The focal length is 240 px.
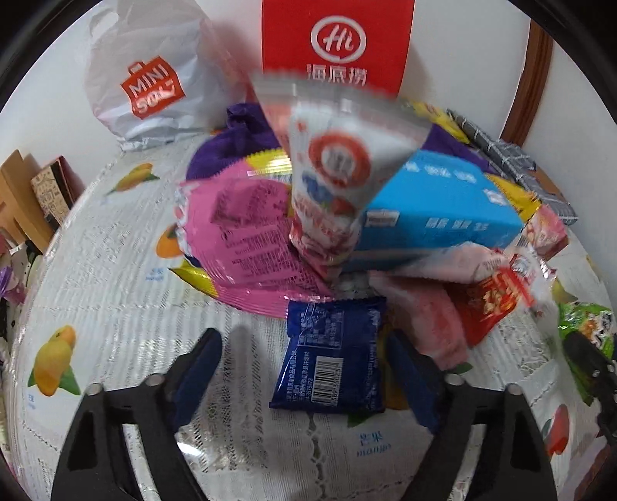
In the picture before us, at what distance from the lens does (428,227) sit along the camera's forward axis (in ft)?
0.396

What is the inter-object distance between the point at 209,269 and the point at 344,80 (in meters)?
0.358

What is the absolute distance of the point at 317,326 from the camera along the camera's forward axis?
4.28 inches

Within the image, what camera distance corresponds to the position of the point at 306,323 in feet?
0.362

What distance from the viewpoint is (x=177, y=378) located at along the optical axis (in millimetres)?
69

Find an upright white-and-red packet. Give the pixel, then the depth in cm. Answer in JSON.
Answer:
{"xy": [332, 174], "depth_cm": 5.2}

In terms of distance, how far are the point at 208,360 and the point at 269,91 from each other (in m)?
0.100

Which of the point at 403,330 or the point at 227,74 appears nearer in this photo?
the point at 403,330

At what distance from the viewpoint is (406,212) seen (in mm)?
113

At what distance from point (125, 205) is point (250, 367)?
0.723ft

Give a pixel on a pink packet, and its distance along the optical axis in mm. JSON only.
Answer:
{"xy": [247, 239], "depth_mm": 105}

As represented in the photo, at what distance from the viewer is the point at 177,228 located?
120 millimetres

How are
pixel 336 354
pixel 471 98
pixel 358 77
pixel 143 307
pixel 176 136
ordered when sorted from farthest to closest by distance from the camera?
pixel 471 98 → pixel 176 136 → pixel 358 77 → pixel 143 307 → pixel 336 354

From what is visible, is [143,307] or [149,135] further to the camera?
[149,135]

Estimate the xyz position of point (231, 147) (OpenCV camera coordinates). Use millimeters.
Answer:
(-70, -118, 204)

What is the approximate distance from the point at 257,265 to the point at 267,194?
3.5cm

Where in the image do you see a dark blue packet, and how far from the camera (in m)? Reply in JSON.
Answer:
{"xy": [332, 358], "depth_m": 0.101}

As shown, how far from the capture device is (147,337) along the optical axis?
0.390 ft

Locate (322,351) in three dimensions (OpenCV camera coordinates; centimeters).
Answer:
(0.8, 3.8, 10.3)

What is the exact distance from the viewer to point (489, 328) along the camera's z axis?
0.381ft
